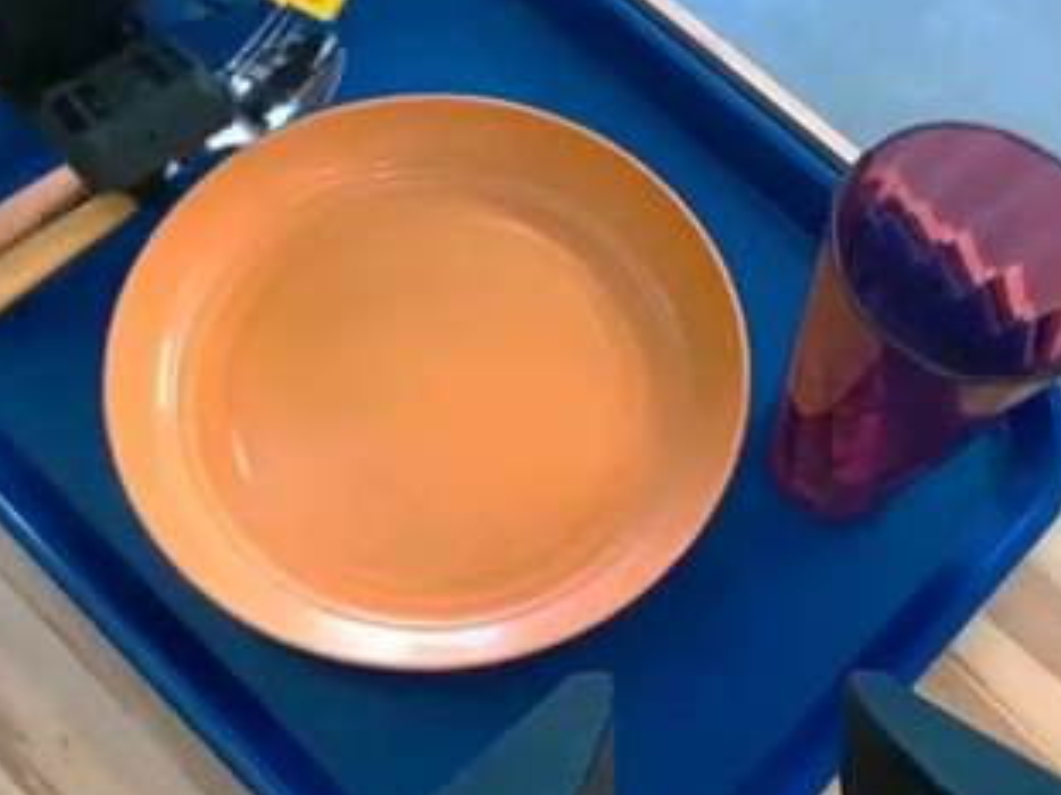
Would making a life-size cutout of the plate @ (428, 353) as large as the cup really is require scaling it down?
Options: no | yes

yes

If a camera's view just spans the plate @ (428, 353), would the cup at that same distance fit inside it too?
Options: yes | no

yes

